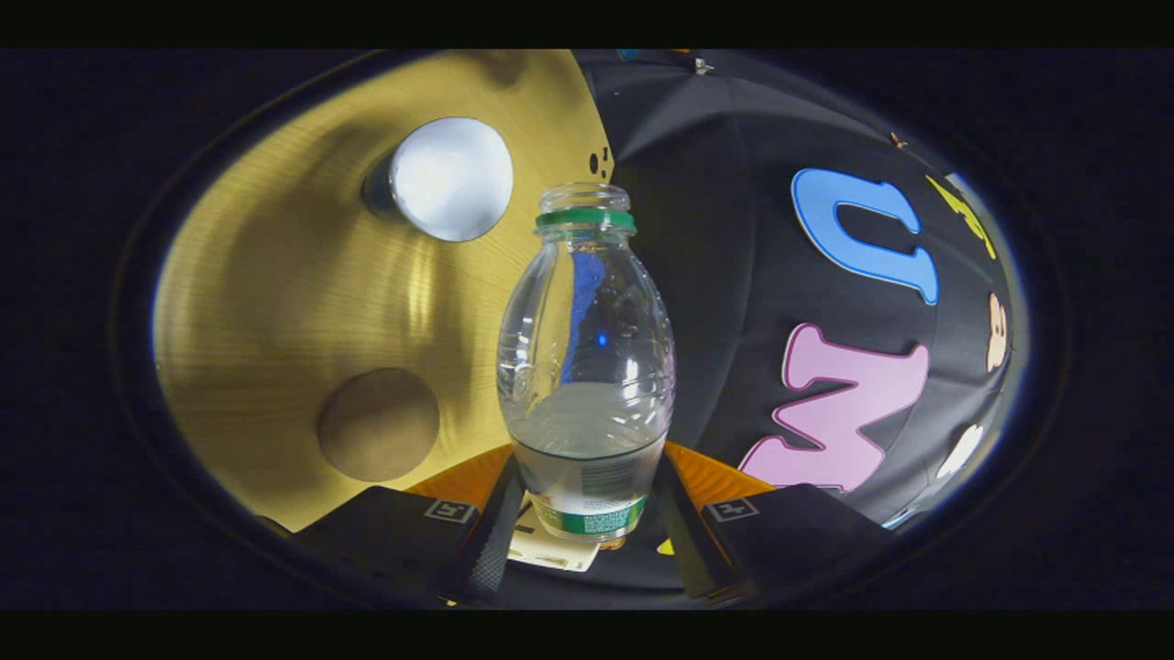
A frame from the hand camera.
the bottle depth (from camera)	8 cm.
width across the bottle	6 cm.
